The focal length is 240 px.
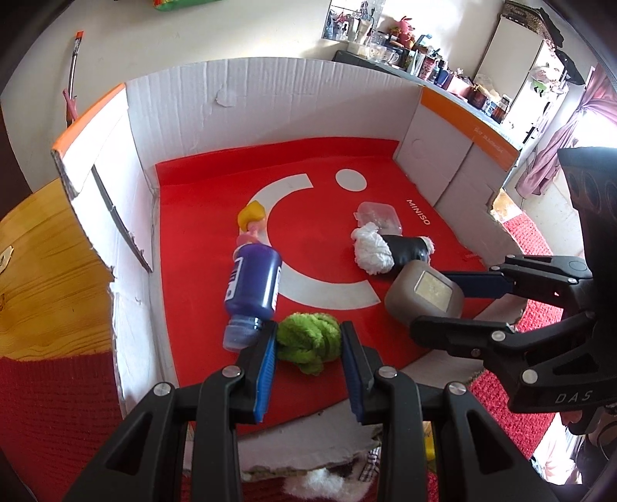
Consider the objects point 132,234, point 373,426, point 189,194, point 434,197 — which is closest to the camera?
point 373,426

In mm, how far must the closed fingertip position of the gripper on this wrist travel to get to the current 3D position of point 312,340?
28

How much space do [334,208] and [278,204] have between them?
0.156 feet

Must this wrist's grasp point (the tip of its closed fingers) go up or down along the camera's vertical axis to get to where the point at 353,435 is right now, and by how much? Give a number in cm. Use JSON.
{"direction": "down", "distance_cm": 3.8}

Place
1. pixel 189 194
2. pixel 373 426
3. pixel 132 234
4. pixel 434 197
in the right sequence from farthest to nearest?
pixel 434 197 → pixel 189 194 → pixel 132 234 → pixel 373 426

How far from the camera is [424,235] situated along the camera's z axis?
198 millimetres

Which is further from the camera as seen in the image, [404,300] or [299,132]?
[299,132]

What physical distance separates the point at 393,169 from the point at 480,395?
0.246 m

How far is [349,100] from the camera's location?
18.1 centimetres

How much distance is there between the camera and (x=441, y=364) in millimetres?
114

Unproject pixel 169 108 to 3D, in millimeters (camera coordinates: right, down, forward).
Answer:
(-104, -118, 122)

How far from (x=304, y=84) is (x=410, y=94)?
11.8cm

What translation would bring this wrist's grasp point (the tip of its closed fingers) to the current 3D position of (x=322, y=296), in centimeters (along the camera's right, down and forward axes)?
(0.8, -1.7, 1.9)

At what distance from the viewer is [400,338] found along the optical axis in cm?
14.0

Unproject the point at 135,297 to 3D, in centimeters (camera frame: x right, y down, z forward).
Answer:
(-9.7, 1.6, 10.5)

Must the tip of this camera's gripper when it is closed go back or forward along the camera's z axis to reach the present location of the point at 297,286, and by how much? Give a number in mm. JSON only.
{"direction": "forward", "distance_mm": 20}

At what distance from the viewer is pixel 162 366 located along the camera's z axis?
107 mm

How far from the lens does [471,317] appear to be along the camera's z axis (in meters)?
0.151

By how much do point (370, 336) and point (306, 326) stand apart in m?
0.054

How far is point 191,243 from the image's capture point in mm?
154

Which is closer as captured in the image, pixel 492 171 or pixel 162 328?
pixel 162 328

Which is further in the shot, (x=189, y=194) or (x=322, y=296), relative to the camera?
(x=189, y=194)

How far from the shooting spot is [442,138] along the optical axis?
0.186m

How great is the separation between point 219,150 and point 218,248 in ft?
0.294

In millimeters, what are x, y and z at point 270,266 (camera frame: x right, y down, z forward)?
(-21, -1, 128)

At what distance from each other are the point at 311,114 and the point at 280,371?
205 mm

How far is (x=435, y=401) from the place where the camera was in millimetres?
64
